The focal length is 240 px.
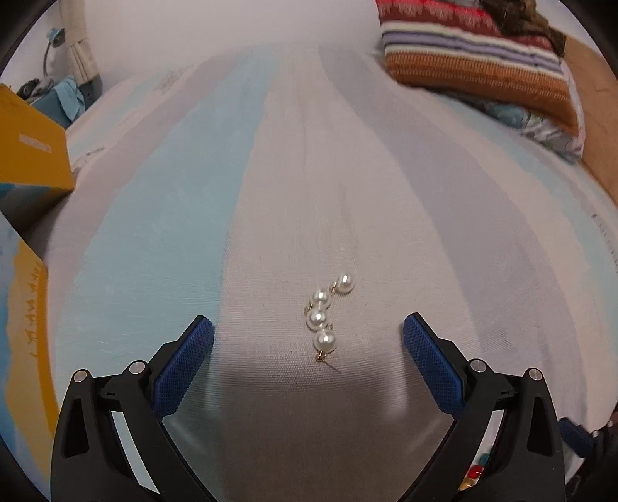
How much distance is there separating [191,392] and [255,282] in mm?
75

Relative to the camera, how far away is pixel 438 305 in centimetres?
12.9

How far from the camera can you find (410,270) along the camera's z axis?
0.144m

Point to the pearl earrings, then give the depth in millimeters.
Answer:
(316, 318), 124 millimeters

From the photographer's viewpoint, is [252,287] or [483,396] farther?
[252,287]

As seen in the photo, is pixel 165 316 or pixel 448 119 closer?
pixel 165 316

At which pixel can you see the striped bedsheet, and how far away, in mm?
[386,201], 183 mm

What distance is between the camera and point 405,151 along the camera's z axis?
243mm

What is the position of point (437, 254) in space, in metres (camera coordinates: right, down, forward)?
(0.093, 0.000, 0.152)

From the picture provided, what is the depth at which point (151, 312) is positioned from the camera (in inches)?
4.82

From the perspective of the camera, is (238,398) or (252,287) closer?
(238,398)

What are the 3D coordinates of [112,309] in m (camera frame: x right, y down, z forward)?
(-0.135, 0.039, 0.120)

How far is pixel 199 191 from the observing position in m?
0.193

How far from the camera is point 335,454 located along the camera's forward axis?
0.273 feet

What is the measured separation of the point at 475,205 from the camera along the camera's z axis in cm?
19.0

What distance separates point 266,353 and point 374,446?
0.075 meters

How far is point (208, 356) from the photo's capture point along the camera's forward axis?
11.0 centimetres

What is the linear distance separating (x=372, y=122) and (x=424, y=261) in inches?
9.76

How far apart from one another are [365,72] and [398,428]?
0.776 metres
